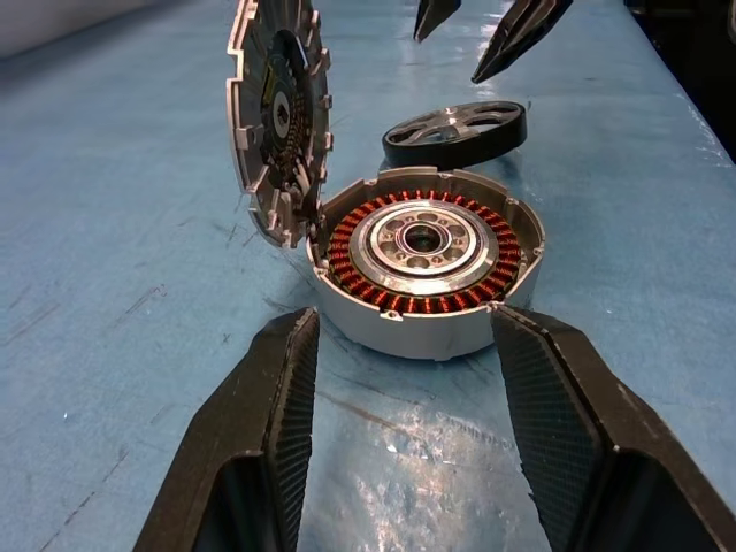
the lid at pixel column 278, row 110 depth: 160 mm
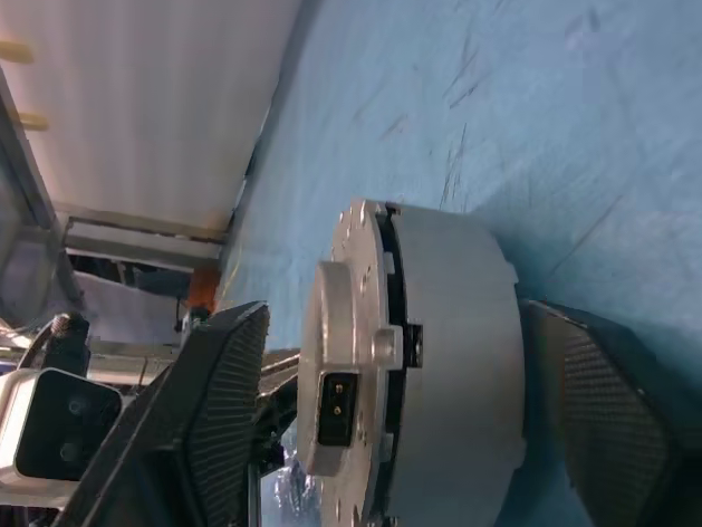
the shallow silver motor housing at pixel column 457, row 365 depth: 90 mm
